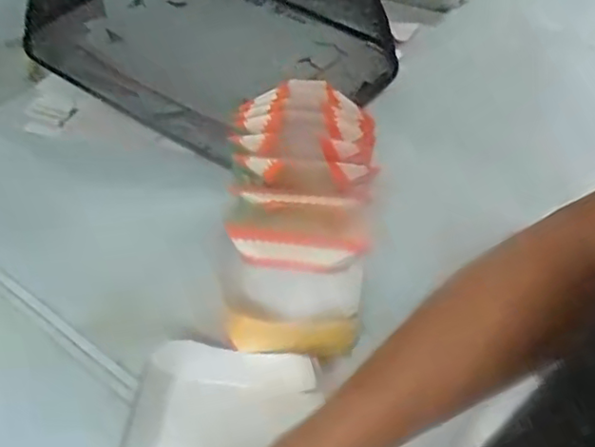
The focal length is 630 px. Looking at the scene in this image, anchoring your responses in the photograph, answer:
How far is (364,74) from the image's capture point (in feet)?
2.779

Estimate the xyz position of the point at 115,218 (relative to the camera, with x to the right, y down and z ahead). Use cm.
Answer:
(-20.3, -0.6, 70.3)

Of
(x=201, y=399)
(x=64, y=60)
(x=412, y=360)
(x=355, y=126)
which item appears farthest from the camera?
(x=64, y=60)

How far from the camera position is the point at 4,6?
914 mm

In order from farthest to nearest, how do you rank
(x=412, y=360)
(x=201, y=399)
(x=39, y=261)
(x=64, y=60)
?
(x=64, y=60)
(x=39, y=261)
(x=201, y=399)
(x=412, y=360)

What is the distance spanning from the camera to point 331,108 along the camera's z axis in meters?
0.448

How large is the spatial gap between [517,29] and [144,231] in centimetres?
66.0

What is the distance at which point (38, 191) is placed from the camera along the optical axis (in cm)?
68.5

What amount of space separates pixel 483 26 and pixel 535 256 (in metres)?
0.671

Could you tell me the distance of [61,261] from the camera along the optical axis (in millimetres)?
704

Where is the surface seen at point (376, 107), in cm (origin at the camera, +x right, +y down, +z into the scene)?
(10.3, -15.0, 81.7)

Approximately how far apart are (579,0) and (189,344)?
1.001m

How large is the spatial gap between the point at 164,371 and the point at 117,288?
0.210 m

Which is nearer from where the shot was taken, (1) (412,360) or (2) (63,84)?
(1) (412,360)

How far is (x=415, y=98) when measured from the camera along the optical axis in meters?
0.871

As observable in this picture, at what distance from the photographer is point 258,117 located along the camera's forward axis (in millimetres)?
444

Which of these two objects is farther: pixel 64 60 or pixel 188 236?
pixel 64 60

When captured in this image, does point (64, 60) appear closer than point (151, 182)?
No

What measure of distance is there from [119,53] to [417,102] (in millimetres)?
414

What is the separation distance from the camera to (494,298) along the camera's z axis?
1.176 ft

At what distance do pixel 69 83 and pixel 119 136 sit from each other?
0.108 metres

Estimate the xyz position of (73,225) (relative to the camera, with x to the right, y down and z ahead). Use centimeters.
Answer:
(-24.9, 0.3, 69.9)

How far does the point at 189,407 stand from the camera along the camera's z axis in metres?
0.557
